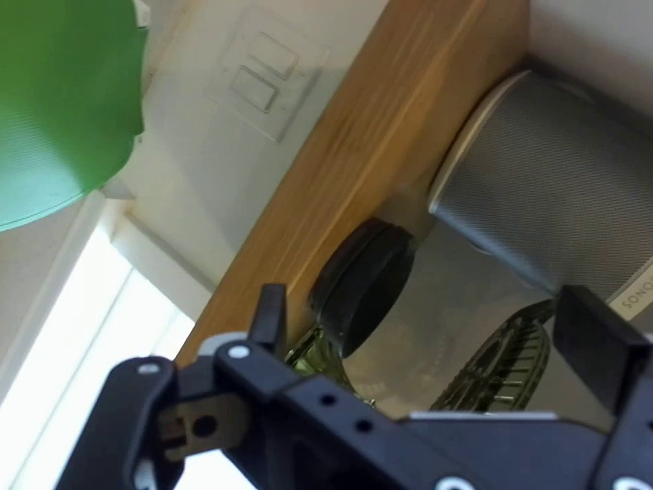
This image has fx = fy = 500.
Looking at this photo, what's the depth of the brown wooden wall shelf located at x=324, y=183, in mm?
254
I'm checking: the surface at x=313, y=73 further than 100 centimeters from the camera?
No
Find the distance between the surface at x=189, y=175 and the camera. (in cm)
65.5
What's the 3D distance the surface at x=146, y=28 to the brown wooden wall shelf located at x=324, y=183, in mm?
307
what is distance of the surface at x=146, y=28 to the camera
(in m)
0.454
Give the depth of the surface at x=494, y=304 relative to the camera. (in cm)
51.9
